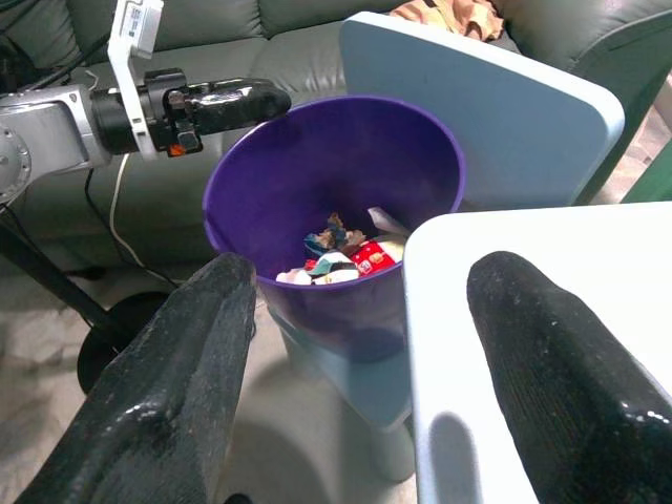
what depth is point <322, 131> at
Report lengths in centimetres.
Around 55.3 centimeters.
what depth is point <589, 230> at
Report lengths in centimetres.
Around 19.5 centimeters.
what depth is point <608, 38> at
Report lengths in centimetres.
Around 61.3 centimeters.
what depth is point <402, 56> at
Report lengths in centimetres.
Around 51.6 centimeters.
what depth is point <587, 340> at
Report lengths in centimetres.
Around 6.4 centimeters.
